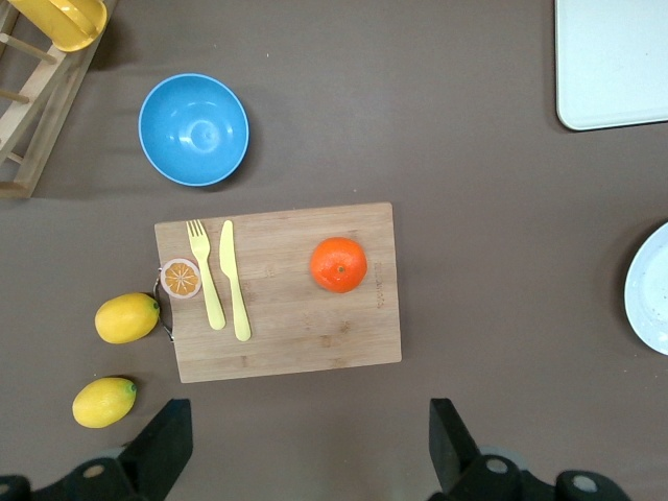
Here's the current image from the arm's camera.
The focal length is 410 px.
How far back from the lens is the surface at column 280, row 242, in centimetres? 56.6 centimetres
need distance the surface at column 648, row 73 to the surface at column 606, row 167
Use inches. 5.3 inches
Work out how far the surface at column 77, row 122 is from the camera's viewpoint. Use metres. 0.539 metres
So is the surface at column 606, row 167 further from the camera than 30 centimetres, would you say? Yes
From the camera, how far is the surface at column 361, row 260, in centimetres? 53.0 centimetres
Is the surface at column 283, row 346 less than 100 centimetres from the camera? Yes
